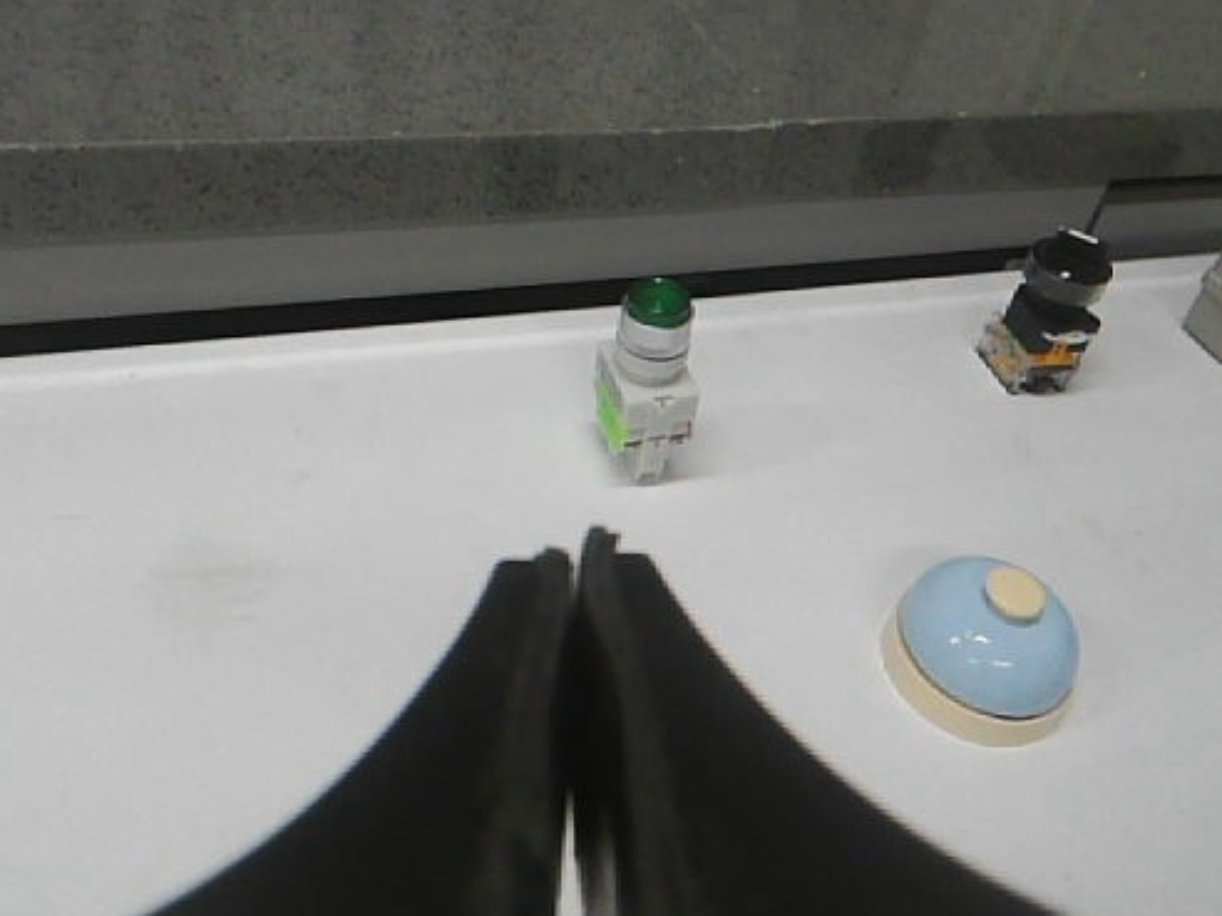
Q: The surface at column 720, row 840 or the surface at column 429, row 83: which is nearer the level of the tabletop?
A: surface at column 429, row 83
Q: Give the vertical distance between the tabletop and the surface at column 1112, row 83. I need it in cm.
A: 9.6
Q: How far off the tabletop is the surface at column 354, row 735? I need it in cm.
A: 0.0
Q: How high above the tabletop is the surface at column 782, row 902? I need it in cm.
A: 27.3
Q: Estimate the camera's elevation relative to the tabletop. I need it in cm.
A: 33.2
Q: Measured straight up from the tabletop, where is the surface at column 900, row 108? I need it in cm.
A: 9.6
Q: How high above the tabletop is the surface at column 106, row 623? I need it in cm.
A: 0.0
